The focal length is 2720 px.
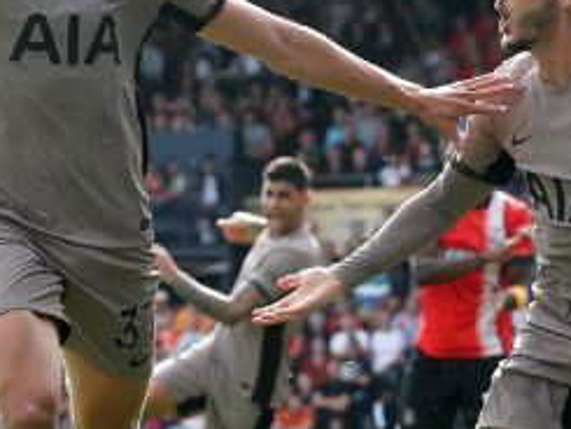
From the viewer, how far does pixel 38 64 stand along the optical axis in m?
8.43

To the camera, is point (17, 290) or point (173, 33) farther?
point (173, 33)

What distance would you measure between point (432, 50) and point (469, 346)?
22.7 meters

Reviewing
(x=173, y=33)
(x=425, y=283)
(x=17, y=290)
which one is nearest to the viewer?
(x=17, y=290)

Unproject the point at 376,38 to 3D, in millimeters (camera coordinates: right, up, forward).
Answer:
(1293, 2503, 38749)

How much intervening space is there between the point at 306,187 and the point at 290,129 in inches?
798

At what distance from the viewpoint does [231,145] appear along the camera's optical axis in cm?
3493

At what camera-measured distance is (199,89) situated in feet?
125

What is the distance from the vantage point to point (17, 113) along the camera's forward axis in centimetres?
844

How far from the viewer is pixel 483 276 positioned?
15769 millimetres

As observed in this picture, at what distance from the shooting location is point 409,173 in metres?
32.7

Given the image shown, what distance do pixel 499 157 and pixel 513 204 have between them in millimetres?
6717

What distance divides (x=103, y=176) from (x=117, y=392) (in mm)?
716

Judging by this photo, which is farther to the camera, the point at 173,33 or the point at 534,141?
the point at 173,33

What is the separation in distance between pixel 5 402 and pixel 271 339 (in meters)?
7.41

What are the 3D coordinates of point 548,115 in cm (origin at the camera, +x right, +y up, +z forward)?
(82, 31, 853)

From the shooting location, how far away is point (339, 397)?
28495 millimetres

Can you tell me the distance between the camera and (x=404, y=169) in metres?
32.9

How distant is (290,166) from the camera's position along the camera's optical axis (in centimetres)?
1508

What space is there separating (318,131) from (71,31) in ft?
90.1

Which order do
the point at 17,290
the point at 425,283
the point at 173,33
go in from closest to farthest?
1. the point at 17,290
2. the point at 425,283
3. the point at 173,33

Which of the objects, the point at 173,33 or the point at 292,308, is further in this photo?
the point at 173,33

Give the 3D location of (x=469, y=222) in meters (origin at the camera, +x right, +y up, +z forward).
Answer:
(1.04, -0.05, 15.41)
